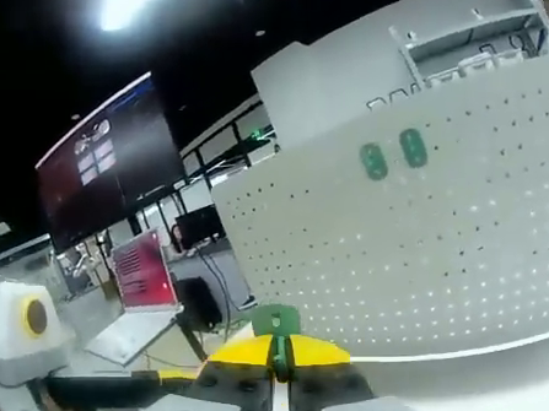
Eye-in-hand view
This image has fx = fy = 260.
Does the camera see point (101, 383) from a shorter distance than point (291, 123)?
yes

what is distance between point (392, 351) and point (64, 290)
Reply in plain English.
The distance separating point (392, 351) and point (64, 290) is roughly 5.88 m.

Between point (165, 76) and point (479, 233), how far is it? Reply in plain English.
In the real scene, point (479, 233) and point (165, 76) are separated by 3.17 m, point to point.

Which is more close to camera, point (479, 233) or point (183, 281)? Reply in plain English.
Weighing point (479, 233) against point (183, 281) for camera distance, the nearer is point (479, 233).

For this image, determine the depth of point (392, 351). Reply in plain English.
The image puts point (392, 351) at a depth of 0.34 m.

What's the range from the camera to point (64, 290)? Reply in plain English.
Point (64, 290) sits 3.82 m from the camera.

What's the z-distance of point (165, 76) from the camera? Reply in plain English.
Looking through the camera, point (165, 76) is about 2.56 m away.

